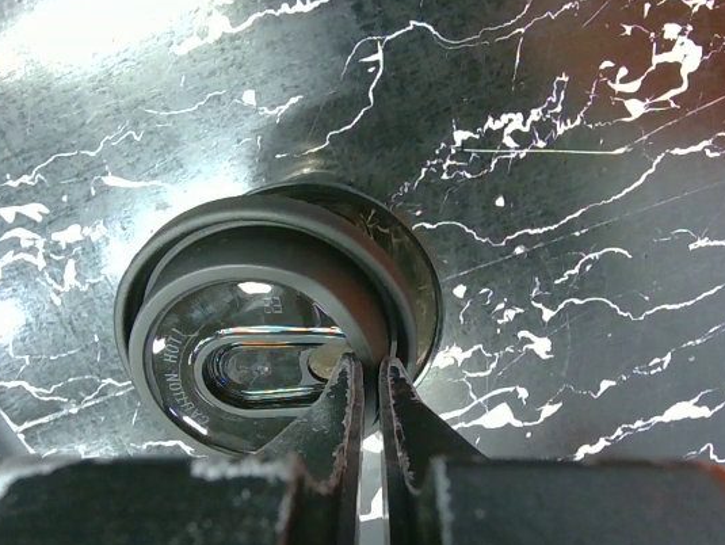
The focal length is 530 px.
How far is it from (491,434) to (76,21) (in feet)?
0.94

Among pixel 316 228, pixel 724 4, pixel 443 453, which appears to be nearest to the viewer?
pixel 443 453

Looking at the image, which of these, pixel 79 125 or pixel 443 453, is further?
pixel 79 125

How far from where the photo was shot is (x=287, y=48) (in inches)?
9.30

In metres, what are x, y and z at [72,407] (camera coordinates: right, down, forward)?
(-0.159, 0.074, 0.291)

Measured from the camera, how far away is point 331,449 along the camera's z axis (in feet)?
0.27

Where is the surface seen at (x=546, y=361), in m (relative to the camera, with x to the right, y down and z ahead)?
(0.101, 0.049, 0.285)

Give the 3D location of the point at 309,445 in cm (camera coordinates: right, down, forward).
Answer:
(-0.8, 2.8, 8.4)

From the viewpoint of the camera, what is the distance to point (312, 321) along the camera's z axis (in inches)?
5.27

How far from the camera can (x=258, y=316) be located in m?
0.13

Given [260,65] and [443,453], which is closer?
[443,453]

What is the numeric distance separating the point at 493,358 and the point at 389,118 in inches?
5.36

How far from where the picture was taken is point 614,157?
0.25 m

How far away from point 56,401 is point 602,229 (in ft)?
0.99

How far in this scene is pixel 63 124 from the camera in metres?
0.24

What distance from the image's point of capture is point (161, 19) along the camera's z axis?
232 millimetres

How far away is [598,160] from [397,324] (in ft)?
0.54

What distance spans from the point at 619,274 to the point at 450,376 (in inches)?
4.06

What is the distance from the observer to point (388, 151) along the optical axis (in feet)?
0.82

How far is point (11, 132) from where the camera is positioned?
24.6cm

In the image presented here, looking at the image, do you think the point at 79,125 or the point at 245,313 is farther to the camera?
the point at 79,125

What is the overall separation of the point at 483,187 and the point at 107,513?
242 mm

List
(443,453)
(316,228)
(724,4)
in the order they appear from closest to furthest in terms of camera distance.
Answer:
(443,453)
(316,228)
(724,4)
